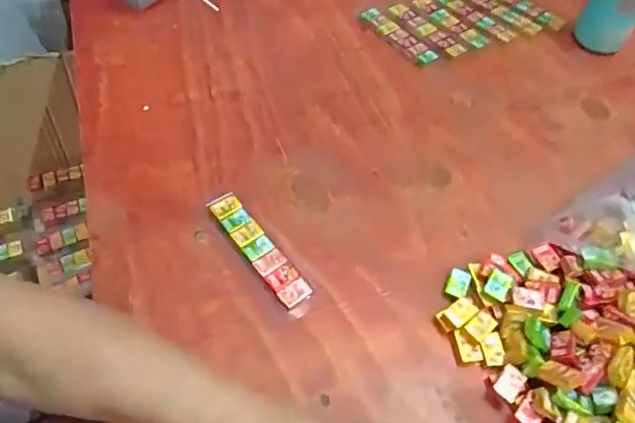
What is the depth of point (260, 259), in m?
0.439
